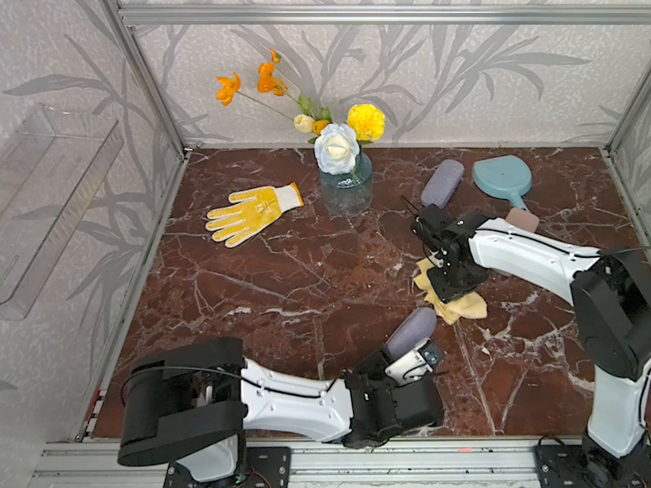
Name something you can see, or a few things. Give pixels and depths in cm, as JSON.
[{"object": "yellow work glove", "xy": [249, 210], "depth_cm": 109.5}, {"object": "glass vase with flowers", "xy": [344, 164], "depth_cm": 78.0}]
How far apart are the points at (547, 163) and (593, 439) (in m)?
0.709
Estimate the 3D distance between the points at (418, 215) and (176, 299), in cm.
55.3
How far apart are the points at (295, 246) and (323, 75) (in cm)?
41.4
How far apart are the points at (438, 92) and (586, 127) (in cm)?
42.8
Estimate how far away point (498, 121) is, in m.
1.224
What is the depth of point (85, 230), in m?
0.898
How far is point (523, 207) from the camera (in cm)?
109.4
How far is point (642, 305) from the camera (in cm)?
52.1
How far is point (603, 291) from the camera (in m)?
0.502
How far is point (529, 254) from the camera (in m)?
0.590
